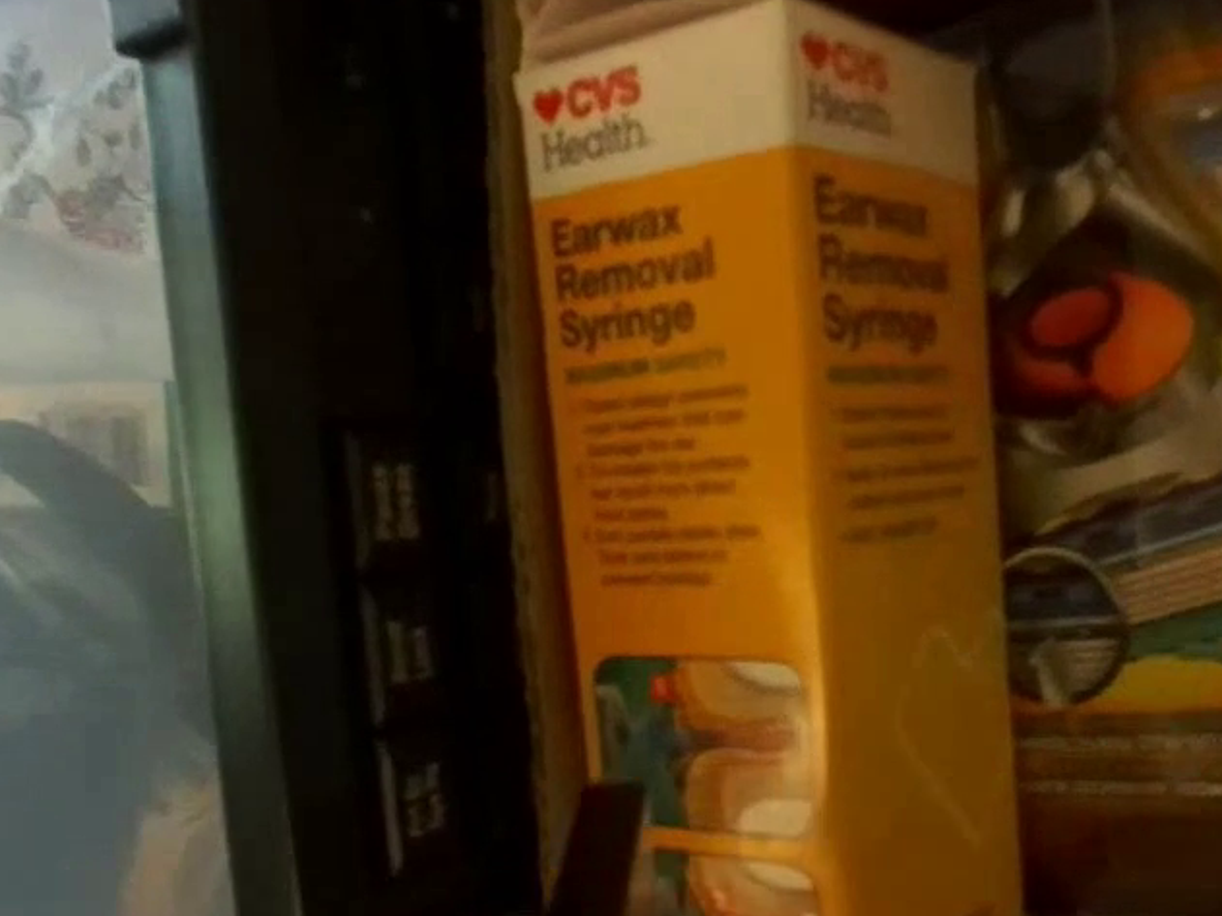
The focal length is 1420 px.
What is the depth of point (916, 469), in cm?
18.2
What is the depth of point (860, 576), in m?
0.17
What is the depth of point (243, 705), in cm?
17.4
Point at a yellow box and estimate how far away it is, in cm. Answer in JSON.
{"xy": [744, 130], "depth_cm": 16.6}
